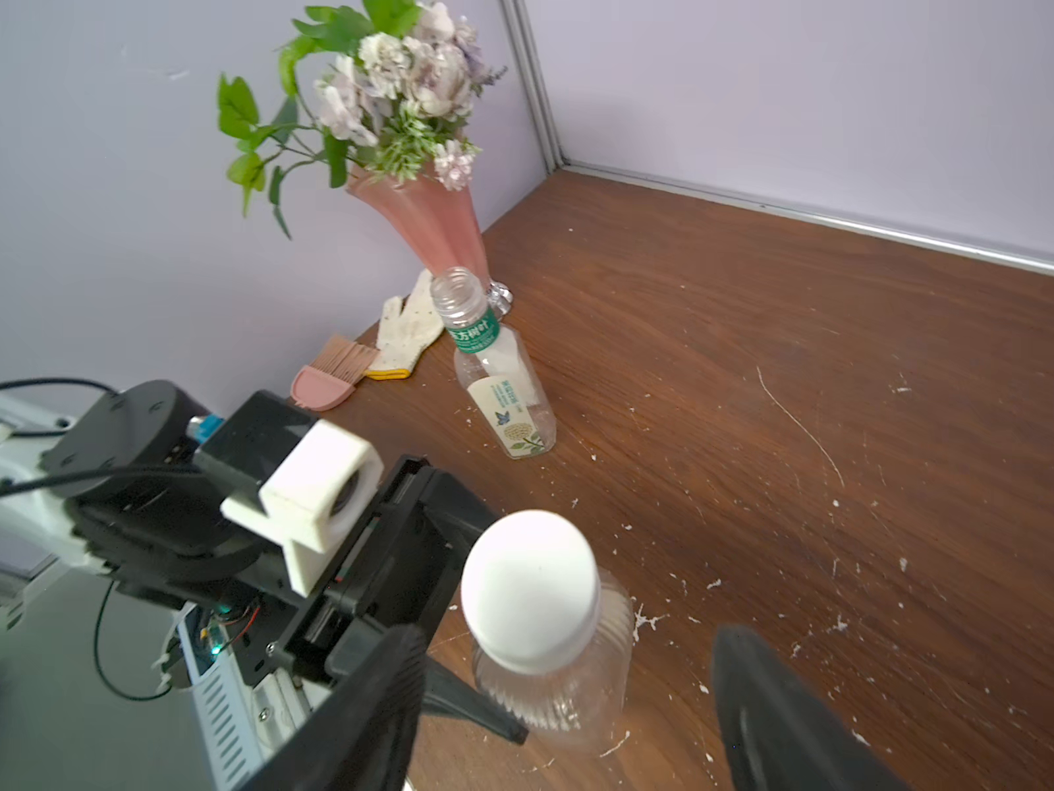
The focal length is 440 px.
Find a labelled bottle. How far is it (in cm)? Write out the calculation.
Pixel: (498, 380)
Endpoints: (456, 377), (525, 348)
Size in the image = sqrt((525 - 456)^2 + (377 - 348)^2) = 75 px
Physical size: about 6.6 cm
Depth = focal length * physical size / size in the image = 440 * 6.6 / 75 = 38.7 cm
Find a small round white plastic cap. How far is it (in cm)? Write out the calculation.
Pixel: (529, 578)
Endpoints: (462, 587), (598, 596)
Size in the image = sqrt((598 - 462)^2 + (596 - 587)^2) = 136 px
Physical size: about 3.8 cm
Depth = focal length * physical size / size in the image = 440 * 3.8 / 136 = 12.3 cm
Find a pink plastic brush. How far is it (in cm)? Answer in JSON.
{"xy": [323, 385], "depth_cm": 63.0}
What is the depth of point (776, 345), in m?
0.483
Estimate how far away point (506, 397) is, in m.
0.404
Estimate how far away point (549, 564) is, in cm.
12.3
